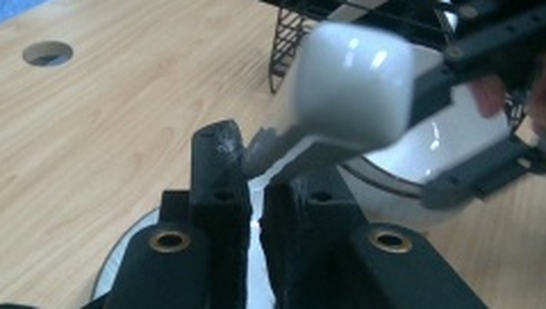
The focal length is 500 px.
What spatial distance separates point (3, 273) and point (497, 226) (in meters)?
0.346

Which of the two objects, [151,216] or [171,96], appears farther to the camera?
[171,96]

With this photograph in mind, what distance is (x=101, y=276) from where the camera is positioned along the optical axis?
255 mm

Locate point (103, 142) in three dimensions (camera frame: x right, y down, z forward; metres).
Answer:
(-0.139, -0.010, 0.388)

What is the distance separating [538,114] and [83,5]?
0.479 m

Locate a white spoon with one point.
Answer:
(353,89)

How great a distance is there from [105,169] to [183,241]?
12.44 inches

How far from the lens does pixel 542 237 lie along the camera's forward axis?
0.389 metres

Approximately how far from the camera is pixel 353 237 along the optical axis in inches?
3.01

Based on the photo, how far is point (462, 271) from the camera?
35.2 cm

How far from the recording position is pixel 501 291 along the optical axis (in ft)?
1.132

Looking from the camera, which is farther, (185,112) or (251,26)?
(251,26)

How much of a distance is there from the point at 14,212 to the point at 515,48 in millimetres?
308

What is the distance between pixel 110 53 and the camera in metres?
0.486

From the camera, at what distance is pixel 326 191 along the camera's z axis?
8.2 centimetres

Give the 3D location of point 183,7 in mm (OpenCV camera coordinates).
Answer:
(-108, -175, 580)

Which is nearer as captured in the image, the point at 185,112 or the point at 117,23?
the point at 185,112

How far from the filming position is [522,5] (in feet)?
0.736
